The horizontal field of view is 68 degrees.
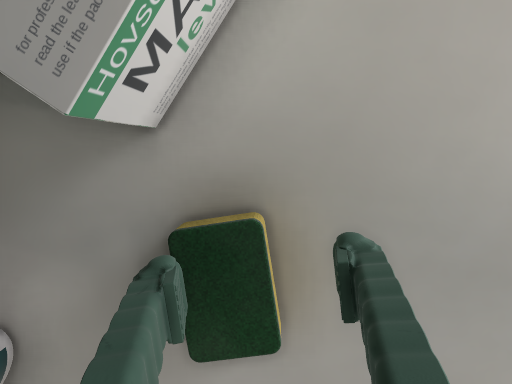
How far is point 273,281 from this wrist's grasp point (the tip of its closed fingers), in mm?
51

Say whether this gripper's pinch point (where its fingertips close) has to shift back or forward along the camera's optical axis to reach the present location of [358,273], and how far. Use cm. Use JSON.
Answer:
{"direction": "back", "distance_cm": 4.9}

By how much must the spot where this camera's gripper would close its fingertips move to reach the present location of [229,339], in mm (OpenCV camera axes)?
(-20, 49, 33)

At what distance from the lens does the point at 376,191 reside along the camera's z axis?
0.276 m

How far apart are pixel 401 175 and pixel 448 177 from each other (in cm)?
3.3

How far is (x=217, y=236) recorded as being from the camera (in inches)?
9.96

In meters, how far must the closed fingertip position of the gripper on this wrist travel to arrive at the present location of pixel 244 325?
0.051

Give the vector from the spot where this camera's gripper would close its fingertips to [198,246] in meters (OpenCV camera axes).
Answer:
(-0.040, -0.015, 0.027)

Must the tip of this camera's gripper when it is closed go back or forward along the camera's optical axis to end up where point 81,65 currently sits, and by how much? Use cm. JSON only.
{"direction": "back", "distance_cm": 7.1}

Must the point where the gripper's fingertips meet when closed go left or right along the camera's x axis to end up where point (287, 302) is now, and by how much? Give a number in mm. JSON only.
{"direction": "right", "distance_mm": 22}

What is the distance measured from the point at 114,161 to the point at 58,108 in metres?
0.126

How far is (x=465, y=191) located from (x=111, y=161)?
0.844 ft

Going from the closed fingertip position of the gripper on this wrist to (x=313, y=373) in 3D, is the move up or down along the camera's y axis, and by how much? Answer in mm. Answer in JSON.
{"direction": "down", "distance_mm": 88}

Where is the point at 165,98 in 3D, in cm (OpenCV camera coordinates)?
(-6.1, -6.3, 25.8)

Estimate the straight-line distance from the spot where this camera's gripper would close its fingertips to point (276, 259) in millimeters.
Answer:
59

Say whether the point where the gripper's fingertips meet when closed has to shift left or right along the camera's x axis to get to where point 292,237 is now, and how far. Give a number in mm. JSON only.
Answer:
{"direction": "right", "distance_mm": 25}

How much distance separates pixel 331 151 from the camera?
274 millimetres

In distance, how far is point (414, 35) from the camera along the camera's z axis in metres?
0.262

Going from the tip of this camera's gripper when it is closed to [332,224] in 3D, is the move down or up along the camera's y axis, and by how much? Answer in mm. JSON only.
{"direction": "up", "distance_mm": 28}

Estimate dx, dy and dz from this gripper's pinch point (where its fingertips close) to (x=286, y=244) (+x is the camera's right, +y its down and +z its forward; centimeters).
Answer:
(2.1, -1.3, 5.6)
